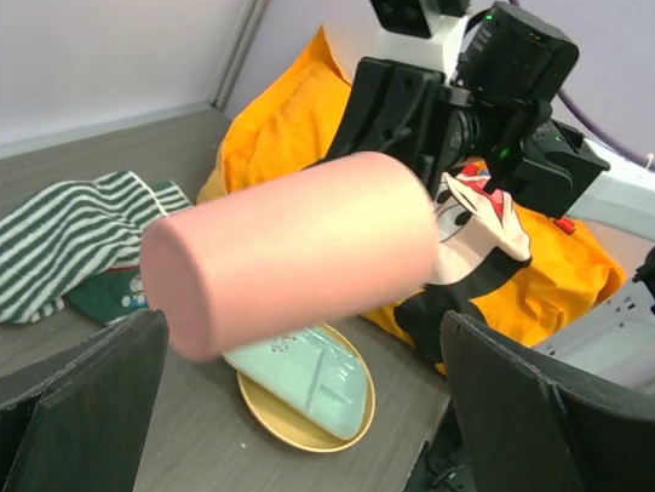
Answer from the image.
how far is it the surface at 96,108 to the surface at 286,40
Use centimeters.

~38.8 centimeters

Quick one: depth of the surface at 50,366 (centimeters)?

~9.2 centimeters

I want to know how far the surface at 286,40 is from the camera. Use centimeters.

~94.9 centimeters

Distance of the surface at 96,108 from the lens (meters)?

~0.784 meters

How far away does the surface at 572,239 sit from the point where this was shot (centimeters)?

~74.6 centimeters

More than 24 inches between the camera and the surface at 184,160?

yes

